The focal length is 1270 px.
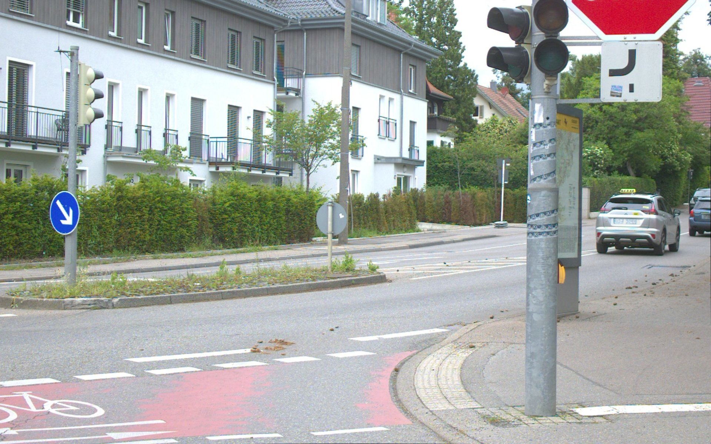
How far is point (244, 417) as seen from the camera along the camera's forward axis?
29.4ft

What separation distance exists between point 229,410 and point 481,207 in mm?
48200

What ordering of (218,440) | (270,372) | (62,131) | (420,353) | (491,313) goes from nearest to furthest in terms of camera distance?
(218,440) → (270,372) → (420,353) → (491,313) → (62,131)

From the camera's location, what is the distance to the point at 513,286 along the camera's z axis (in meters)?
21.9

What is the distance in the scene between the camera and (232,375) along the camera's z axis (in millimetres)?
11057

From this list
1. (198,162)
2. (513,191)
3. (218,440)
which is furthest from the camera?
(513,191)

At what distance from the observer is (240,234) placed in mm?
36543

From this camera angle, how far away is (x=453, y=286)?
21.7 m

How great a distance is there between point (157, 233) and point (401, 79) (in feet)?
110

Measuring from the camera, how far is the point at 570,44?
890 centimetres

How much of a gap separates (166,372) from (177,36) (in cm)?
3654

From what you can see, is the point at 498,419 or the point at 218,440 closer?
the point at 218,440

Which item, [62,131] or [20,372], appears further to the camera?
[62,131]

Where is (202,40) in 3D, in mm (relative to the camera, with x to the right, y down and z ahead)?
(-5705, -6631, 47958)

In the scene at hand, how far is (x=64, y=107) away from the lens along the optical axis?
131ft

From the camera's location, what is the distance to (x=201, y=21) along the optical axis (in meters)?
47.9

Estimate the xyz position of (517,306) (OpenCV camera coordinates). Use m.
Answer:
(2.33, 1.26, 18.04)

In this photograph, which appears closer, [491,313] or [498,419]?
[498,419]

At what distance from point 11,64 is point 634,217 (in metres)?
18.5

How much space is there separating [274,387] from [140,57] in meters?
34.8

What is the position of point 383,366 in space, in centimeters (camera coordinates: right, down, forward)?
(29, 138, 1182)

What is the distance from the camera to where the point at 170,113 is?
150 ft

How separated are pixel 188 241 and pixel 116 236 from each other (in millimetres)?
2634
